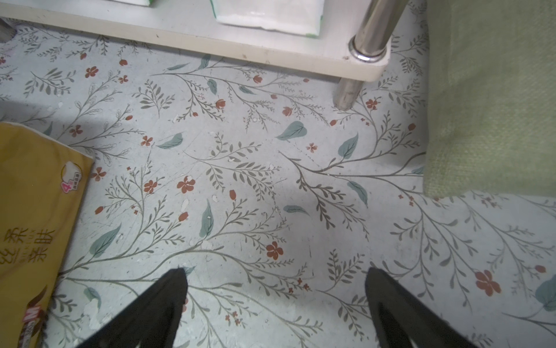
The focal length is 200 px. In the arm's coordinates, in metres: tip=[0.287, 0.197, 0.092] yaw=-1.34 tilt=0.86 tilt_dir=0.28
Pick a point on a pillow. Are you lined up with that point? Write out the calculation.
Pillow: at (491, 150)
Spot straight below the gripper: (280, 271)
Gap right in the image: about 0.124 m
Gap up in the image: about 0.065 m
Image right, in the arm's axes = (cos(yaw), sin(yaw)) = (cos(-1.34), sin(-1.34)) = (0.229, -0.973)
Image up, in the arm's axes = (-sin(yaw), cos(yaw)) = (0.973, 0.229)
Move = gap right * image right + gap up * image up = 0.124 * (0.229, -0.973) + 0.065 * (0.973, 0.229) = (0.092, -0.106) m
Goal = tip + move = (0.287, 0.197) + (0.092, -0.106) = (0.379, 0.091) m
Length of the move = sqrt(0.092^2 + (-0.106)^2) = 0.140 m
Lined up (within 0.02 m)? 0.140 >= 0.02, so no
